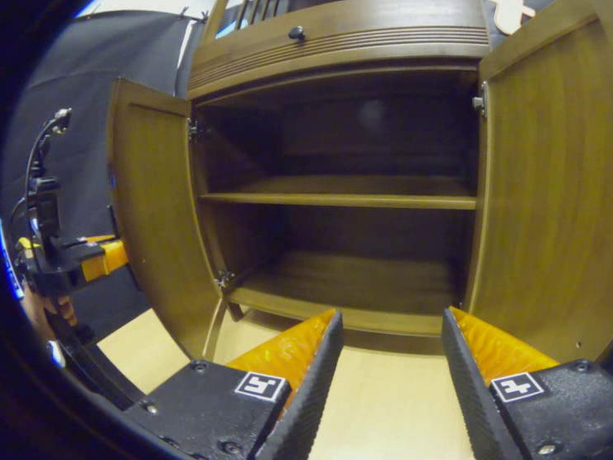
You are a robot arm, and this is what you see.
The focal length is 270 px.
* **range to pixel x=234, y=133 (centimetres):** 66.3
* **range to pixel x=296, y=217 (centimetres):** 92.7
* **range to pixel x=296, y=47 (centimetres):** 37.4
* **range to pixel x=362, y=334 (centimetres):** 66.7
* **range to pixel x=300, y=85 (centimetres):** 44.4
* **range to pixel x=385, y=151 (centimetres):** 67.9
